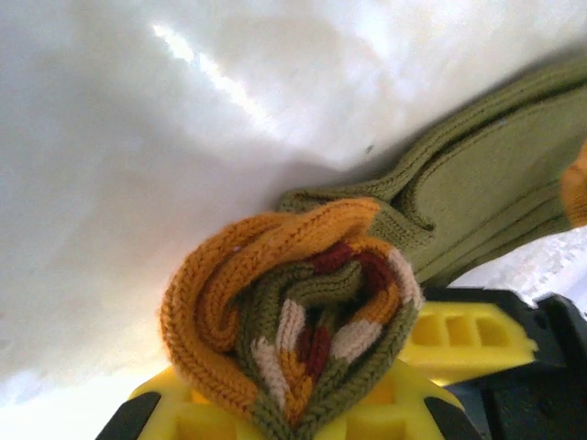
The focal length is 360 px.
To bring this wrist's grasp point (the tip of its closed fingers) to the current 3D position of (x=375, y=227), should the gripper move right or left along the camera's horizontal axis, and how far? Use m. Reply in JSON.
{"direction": "right", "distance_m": 0.020}

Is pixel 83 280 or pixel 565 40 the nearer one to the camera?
pixel 83 280

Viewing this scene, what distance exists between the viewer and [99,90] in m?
0.05

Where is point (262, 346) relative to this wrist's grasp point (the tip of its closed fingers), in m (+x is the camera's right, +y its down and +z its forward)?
(-0.005, -0.012, -0.029)

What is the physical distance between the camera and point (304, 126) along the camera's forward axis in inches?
2.72

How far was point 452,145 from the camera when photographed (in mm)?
93

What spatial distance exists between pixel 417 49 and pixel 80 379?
102 millimetres

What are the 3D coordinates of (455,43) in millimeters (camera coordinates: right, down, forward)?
(36, -39, 77)

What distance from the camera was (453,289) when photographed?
0.13 m

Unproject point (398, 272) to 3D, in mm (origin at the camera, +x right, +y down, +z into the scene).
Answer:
(23, 10, 73)

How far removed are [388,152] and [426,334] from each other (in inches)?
2.41

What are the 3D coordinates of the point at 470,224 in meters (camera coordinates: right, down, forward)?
(0.060, 0.000, 0.119)

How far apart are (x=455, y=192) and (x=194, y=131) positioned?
78 mm

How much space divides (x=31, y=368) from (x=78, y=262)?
29mm

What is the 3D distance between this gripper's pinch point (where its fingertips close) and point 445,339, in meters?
0.05

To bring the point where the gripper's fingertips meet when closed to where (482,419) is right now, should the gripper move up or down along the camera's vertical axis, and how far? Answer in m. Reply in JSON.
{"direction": "down", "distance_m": 0.043}

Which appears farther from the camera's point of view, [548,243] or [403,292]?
[548,243]

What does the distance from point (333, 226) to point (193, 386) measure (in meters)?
0.04

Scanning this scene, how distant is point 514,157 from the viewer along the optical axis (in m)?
0.11

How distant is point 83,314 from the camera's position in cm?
6.9

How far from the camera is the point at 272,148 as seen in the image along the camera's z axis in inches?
2.70

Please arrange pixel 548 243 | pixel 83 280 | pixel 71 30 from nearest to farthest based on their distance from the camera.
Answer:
pixel 71 30
pixel 83 280
pixel 548 243

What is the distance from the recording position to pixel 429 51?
74 millimetres

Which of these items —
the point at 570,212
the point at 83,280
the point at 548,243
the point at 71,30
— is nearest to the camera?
the point at 71,30

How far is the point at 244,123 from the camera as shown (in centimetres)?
6.2

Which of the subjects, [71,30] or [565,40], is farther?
[565,40]

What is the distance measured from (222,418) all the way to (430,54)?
8.0 cm
